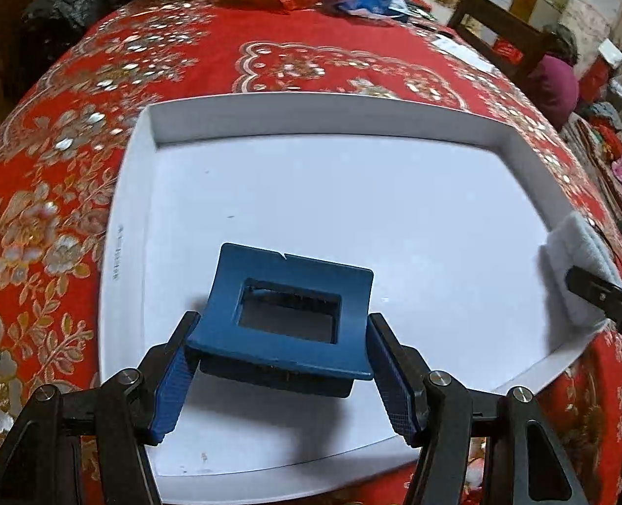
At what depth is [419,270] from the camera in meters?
0.167

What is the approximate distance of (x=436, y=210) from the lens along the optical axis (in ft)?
0.641

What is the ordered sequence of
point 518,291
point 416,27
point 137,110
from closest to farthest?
point 518,291, point 137,110, point 416,27

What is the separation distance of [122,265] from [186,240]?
0.042 metres

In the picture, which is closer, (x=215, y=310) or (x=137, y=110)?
(x=215, y=310)

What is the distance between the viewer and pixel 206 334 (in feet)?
0.311

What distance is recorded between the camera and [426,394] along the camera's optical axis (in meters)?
0.075

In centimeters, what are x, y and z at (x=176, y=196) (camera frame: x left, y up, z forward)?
(7.8, 3.3, 16.4)

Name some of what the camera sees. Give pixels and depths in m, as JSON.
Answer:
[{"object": "shallow white tray", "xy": [335, 120], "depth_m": 0.208}]

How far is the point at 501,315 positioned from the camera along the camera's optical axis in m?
0.162

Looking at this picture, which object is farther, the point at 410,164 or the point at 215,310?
the point at 410,164

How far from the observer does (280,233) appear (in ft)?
0.534

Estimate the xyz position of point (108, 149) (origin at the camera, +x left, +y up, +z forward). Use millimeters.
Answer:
(147, 76, 177)

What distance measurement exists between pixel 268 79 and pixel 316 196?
0.512ft

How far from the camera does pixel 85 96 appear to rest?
209 mm

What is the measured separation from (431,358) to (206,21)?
495 mm

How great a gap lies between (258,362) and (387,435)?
76 millimetres

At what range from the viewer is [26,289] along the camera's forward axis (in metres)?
0.115
